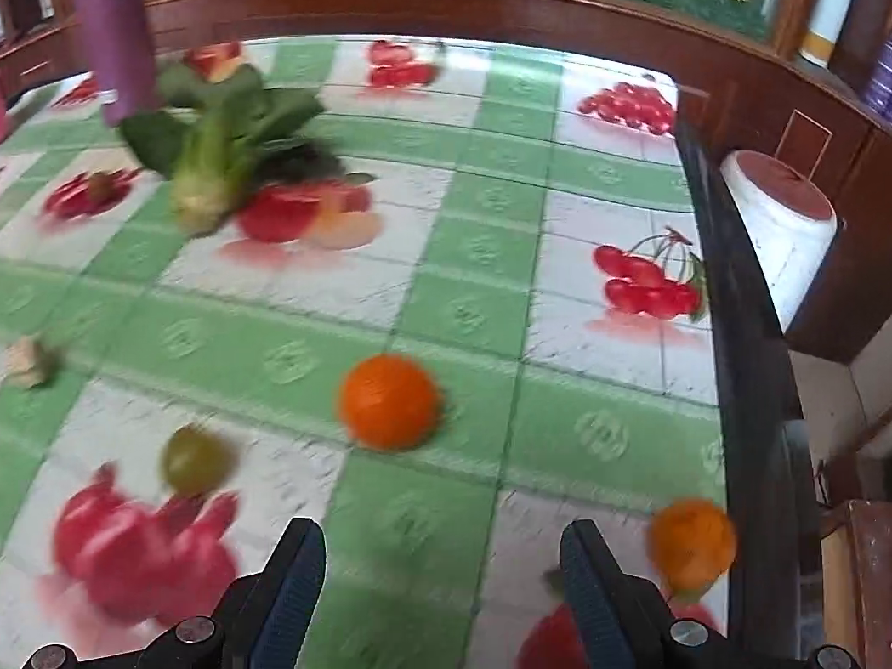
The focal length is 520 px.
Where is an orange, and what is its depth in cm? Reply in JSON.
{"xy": [387, 400], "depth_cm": 17.7}
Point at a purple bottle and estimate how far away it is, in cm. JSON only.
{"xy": [117, 40], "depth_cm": 29.7}
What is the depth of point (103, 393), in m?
0.205
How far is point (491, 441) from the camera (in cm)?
20.3
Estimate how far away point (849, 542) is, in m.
0.585
